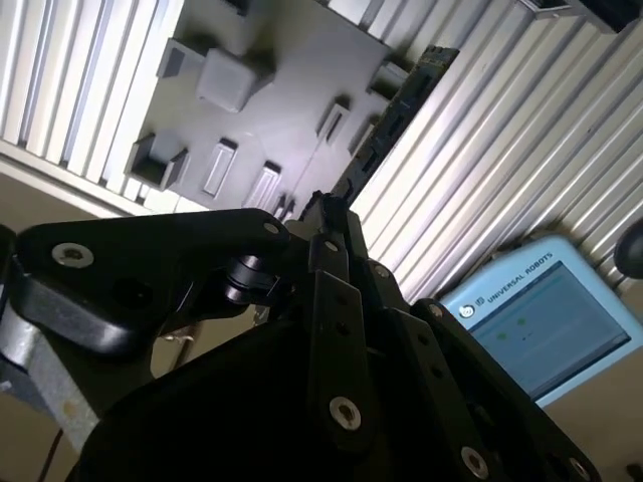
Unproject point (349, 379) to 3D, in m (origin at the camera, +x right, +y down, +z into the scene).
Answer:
(0.005, 0.025, 0.070)

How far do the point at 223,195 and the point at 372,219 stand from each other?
0.156 metres

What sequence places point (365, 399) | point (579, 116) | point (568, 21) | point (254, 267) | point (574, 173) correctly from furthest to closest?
point (574, 173) → point (579, 116) → point (568, 21) → point (254, 267) → point (365, 399)

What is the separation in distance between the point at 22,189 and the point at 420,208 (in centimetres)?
41.8

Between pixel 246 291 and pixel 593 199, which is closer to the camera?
pixel 246 291

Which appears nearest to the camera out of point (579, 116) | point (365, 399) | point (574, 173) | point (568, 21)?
point (365, 399)

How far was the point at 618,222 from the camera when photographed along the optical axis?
424 millimetres

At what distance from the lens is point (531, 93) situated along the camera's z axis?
364 mm

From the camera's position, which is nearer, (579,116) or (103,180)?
(579,116)

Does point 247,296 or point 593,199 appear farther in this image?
point 593,199

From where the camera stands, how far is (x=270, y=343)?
81 mm

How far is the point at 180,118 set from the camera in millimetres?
370

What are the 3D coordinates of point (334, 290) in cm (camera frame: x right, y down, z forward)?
(0.3, 1.2, 9.4)

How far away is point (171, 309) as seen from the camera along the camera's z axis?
76 mm

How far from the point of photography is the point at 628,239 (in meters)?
0.428

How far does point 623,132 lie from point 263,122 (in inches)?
13.60

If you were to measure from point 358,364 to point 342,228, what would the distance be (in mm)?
72

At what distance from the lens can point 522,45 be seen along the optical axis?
345 millimetres

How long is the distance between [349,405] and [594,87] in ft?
1.377

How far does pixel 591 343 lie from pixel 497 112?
0.297 metres

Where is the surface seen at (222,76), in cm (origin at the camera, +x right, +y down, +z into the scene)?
(-5.6, -9.3, 22.5)

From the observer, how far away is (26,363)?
0.070 metres

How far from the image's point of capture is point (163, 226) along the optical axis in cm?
8.9
